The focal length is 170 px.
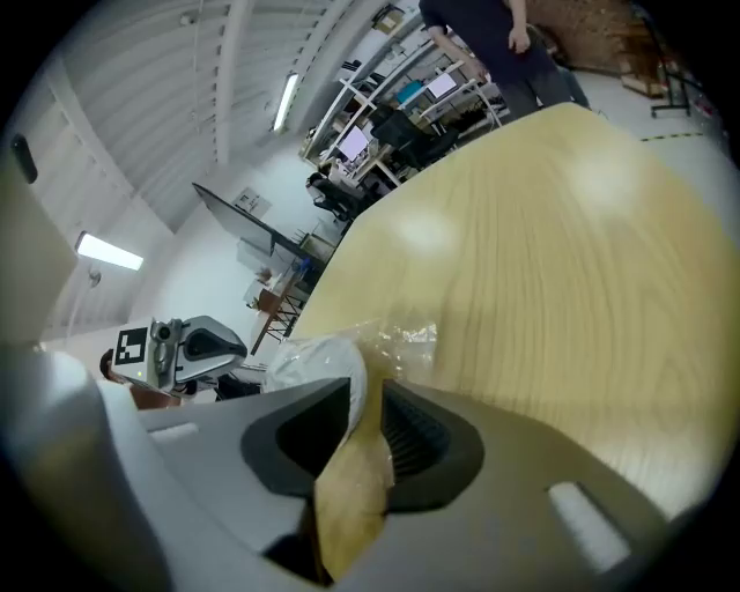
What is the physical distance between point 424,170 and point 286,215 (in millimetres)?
3296

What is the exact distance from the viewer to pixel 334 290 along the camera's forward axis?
34.5 cm

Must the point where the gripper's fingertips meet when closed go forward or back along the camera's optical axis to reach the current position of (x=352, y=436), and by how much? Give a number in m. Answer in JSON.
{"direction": "forward", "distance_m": 0.021}

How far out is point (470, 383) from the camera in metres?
0.090

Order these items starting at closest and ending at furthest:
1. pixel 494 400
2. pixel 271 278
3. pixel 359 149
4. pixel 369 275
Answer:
pixel 494 400 → pixel 369 275 → pixel 271 278 → pixel 359 149

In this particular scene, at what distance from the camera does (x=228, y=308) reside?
237.8 centimetres

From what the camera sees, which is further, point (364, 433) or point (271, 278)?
point (271, 278)

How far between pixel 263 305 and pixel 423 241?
1.380m

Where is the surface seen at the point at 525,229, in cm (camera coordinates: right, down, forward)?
(12.6, -5.1, 10.7)

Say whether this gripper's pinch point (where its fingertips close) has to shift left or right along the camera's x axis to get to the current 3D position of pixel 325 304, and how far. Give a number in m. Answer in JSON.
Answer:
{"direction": "left", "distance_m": 0.080}

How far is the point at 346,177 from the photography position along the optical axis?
2052 millimetres

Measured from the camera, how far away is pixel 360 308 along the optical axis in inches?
9.25

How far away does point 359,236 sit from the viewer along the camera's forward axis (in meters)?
0.423

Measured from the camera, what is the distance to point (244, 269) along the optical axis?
101.24 inches

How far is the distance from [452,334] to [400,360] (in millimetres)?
48

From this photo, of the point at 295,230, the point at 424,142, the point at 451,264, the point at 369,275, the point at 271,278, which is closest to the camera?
the point at 451,264

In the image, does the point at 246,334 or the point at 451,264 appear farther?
the point at 246,334

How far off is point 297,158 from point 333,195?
214.9 centimetres

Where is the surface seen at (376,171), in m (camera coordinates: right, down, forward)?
(0.124, -1.975, 2.510)

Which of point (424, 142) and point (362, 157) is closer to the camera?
point (424, 142)

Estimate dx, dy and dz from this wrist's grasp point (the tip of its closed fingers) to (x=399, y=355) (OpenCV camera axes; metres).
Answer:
(0.033, 0.001, 0.037)

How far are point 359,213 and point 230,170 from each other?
265.2 cm

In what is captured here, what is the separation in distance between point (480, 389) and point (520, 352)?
3.2 centimetres

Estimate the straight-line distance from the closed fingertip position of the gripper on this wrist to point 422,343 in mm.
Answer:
58

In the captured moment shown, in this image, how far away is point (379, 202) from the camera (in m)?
0.454

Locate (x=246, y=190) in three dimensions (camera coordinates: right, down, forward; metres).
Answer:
(-2.208, -1.858, 2.509)

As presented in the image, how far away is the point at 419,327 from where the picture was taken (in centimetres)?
14.4
